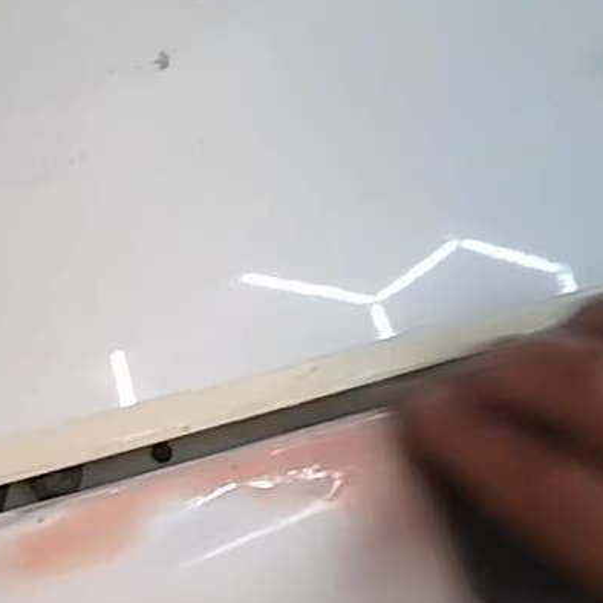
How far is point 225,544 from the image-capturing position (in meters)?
0.236

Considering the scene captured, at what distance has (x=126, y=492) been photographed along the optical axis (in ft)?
0.745

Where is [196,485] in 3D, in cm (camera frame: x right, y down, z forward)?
(-2.9, 4.8, 23.4)

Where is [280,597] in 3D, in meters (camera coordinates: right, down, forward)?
(-0.008, 0.079, 0.245)

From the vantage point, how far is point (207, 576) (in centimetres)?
23.6

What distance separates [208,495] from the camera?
234 millimetres

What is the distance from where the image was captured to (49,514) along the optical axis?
0.218 meters

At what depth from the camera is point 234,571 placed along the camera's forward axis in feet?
0.782

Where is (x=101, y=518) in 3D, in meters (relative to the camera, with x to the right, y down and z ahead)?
(-0.052, 0.055, 0.223)

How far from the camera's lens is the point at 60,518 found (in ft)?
0.717

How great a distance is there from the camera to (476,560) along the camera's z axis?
0.225 m

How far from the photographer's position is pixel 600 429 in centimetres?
21.8
